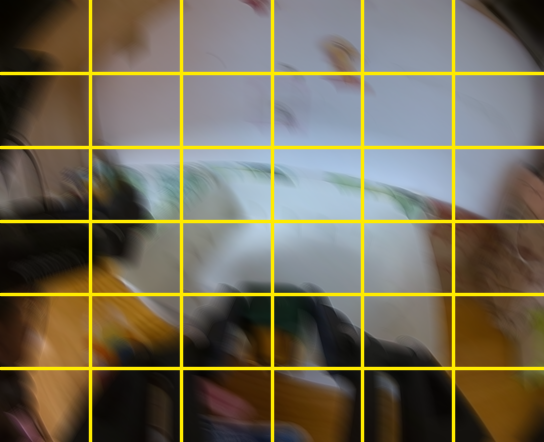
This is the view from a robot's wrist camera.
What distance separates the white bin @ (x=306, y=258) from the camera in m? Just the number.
0.30
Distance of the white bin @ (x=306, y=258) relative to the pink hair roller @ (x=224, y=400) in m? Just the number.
0.22
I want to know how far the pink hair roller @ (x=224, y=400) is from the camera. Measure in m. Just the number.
0.14
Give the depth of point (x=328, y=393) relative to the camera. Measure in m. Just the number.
0.16
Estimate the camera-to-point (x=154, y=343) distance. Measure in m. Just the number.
0.20
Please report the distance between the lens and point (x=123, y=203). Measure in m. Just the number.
0.12
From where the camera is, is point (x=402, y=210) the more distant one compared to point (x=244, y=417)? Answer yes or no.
yes
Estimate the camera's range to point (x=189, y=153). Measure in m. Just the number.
0.34
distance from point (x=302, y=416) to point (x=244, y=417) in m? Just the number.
0.05
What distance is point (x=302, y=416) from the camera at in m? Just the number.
0.14
